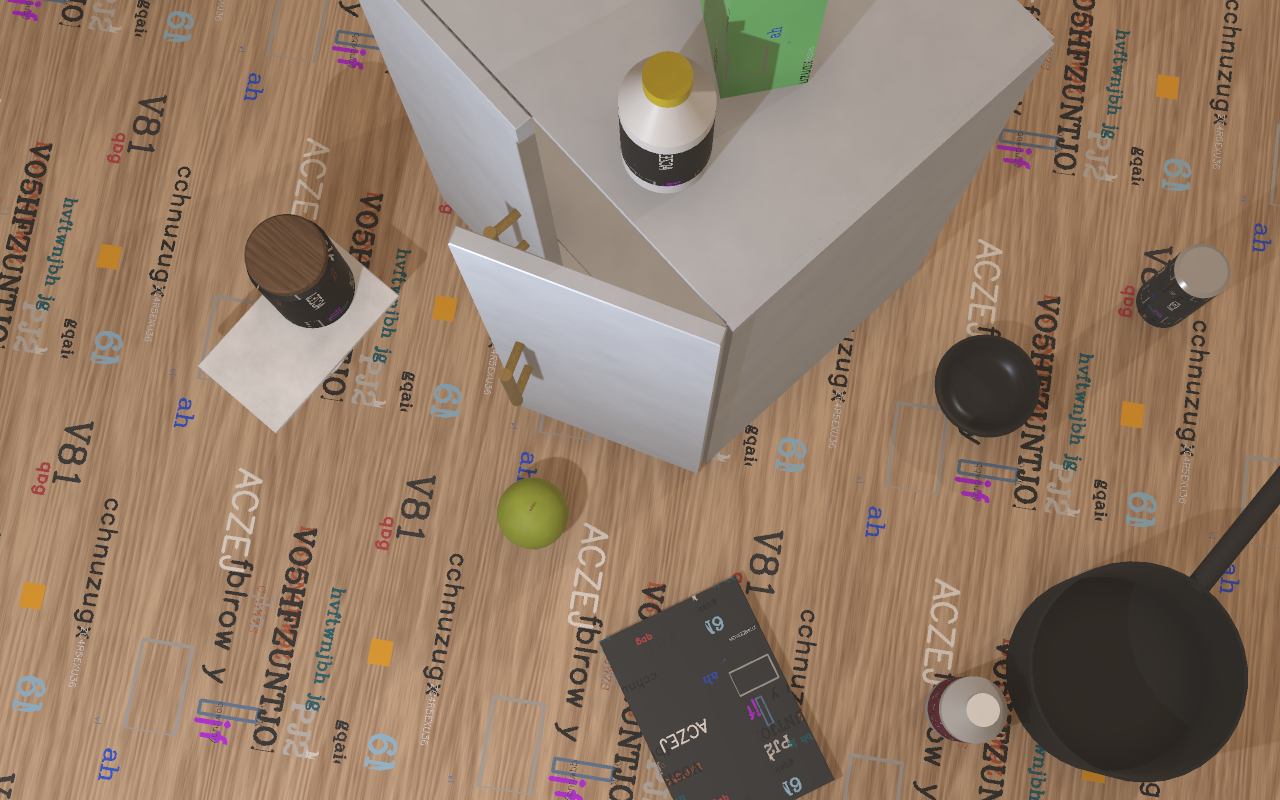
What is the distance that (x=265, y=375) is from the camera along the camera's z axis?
62.76 inches

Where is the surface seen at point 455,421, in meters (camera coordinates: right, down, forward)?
(-0.187, 0.022, 1.658)

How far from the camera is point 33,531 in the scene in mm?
1641

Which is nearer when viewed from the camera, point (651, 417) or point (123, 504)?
point (651, 417)

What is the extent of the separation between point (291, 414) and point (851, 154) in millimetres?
721

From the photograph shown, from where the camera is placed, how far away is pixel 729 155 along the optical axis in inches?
42.46

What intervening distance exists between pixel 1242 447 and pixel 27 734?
1.243 m

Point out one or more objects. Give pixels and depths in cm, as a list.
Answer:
- bottle (666, 122): 97.2 cm
- jar (299, 270): 147.4 cm

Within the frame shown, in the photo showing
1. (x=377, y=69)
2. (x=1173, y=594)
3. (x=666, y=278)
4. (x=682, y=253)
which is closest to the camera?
(x=682, y=253)

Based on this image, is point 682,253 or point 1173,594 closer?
point 682,253

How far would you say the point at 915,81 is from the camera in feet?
3.565

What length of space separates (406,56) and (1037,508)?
795mm

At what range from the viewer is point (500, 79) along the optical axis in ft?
3.575

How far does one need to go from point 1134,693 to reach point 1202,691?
2.56 inches

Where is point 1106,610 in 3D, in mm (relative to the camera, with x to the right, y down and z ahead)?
(461, 208, 1613)

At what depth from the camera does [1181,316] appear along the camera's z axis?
1.614 metres

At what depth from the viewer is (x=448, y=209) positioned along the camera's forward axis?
169.8 centimetres

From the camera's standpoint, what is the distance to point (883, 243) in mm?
1274
